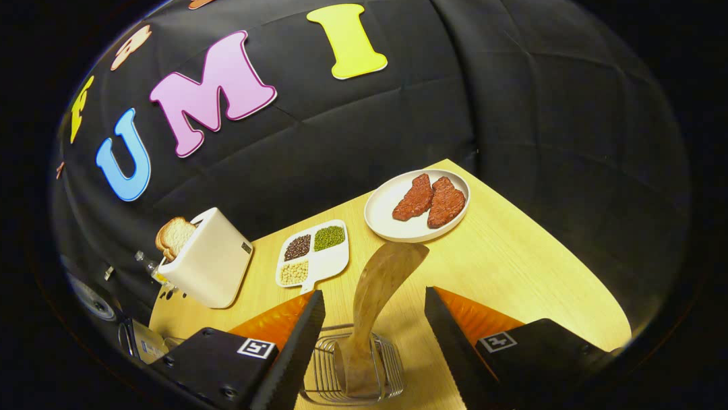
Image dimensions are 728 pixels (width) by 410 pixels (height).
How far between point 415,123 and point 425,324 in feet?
1.967

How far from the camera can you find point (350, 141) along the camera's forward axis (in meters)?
0.578

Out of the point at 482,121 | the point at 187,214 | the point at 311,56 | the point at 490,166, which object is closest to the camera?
the point at 311,56

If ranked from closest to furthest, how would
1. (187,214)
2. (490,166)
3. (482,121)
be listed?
(187,214)
(482,121)
(490,166)

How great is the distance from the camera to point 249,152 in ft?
1.658

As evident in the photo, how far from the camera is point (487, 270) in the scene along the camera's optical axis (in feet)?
0.788

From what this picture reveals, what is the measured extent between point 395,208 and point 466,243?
164mm

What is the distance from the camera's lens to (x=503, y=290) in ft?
0.672

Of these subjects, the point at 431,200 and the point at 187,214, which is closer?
the point at 431,200

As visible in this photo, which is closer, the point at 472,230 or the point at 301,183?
the point at 472,230

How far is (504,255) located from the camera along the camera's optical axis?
24.5 centimetres

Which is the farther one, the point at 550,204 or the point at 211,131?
the point at 550,204

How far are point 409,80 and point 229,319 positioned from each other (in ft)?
2.704

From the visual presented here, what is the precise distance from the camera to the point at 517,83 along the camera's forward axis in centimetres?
42.2

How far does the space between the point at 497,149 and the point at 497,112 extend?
0.155 metres

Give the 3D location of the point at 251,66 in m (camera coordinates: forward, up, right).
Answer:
(0.388, 0.402, -0.296)

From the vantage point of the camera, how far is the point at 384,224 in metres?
0.389

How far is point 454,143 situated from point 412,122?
0.194m

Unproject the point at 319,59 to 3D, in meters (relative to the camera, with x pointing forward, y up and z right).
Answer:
(0.435, 0.432, -0.122)

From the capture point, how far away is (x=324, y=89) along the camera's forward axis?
48.4cm

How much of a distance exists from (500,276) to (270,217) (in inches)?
23.91

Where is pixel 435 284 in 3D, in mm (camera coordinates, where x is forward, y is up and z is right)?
(258, -122, 95)

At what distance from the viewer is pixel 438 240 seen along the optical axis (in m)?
0.321
